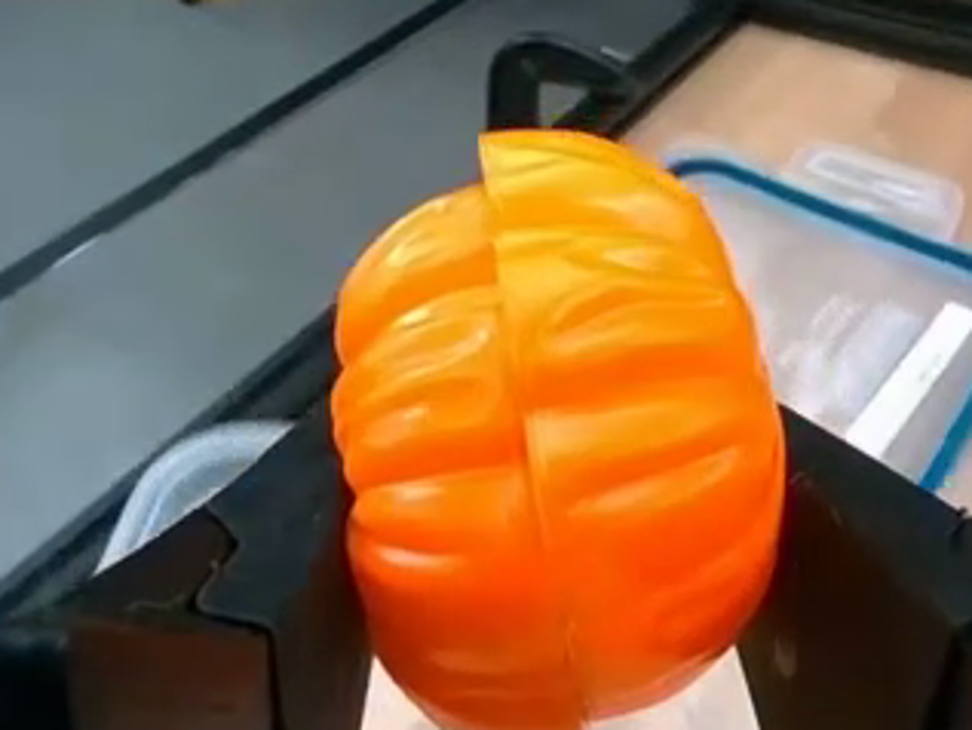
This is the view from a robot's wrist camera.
Question: Work out how long the orange toy pumpkin seen at 544,467 is. (in millimetres) Format: JSON
Answer: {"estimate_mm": 51}

Question: The orange toy pumpkin seen at 544,467: how wide? (in millimetres) Format: JSON
Answer: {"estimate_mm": 35}

